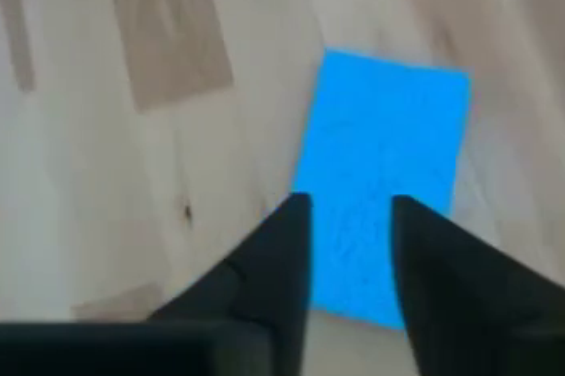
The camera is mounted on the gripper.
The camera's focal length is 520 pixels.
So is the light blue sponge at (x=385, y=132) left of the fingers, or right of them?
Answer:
right
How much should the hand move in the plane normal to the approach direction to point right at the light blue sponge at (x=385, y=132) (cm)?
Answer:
right: 2.5 cm and down: 2.2 cm
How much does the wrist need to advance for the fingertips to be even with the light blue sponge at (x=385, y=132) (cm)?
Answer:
10.6 cm
